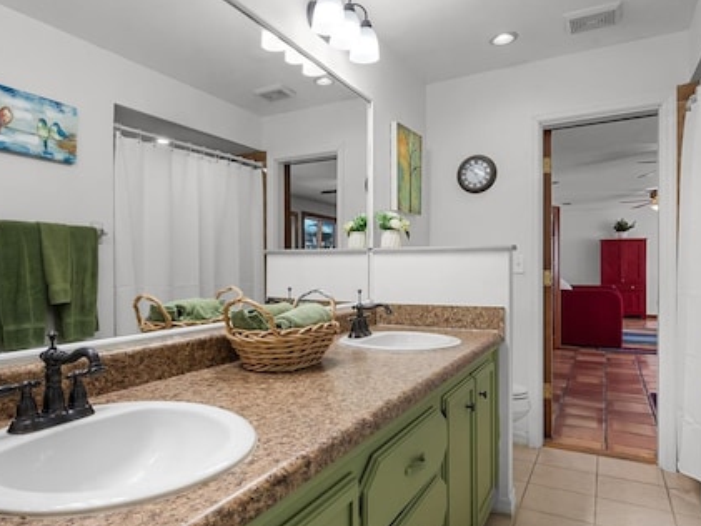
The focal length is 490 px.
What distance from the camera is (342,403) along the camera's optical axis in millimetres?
1004

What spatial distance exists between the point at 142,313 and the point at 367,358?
2.25 feet

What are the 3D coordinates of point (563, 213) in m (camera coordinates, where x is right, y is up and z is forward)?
(4.33, 1.01, 10.69)

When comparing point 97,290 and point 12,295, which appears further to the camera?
point 97,290

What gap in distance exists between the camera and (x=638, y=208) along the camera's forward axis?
1021 centimetres

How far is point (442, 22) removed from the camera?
2678 mm

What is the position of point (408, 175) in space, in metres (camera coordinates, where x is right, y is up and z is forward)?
(0.34, 0.53, 3.05)

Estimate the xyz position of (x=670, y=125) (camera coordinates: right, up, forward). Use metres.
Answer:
(1.74, 0.76, 2.93)

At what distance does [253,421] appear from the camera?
2.82 feet

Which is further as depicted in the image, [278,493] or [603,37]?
[603,37]

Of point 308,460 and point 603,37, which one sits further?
point 603,37

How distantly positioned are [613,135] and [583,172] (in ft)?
5.79

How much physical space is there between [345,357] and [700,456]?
1.82 metres

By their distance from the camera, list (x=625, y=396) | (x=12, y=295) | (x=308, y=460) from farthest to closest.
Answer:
1. (x=625, y=396)
2. (x=12, y=295)
3. (x=308, y=460)

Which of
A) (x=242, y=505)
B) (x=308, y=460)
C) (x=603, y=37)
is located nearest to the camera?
(x=242, y=505)

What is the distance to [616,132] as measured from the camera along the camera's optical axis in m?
4.98

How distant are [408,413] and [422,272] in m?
1.29

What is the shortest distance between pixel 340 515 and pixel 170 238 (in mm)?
850

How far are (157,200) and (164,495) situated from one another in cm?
90

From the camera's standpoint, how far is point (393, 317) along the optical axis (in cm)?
243

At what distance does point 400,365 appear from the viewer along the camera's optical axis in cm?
142

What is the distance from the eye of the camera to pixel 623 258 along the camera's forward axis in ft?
33.0

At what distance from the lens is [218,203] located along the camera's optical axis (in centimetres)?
152
